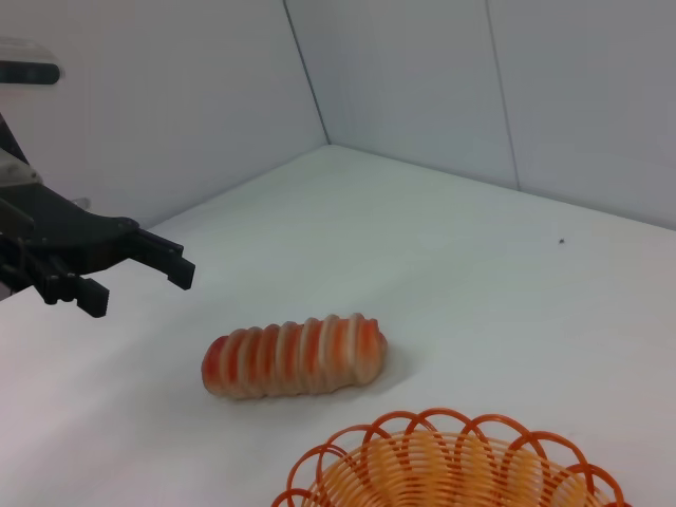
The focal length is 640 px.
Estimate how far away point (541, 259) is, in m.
0.538
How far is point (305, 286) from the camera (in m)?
0.621
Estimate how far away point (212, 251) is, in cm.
76.7
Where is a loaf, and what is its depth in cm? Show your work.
Pixel: (295, 356)
Endpoints: (202, 373), (387, 345)
Apparent span = √((387 - 202)² + (373 - 345)²) = 187 px
True span ≈ 14.3 cm
Distance = focal length · true span / apparent span = 640 · 14.3 / 187 = 48.9 cm
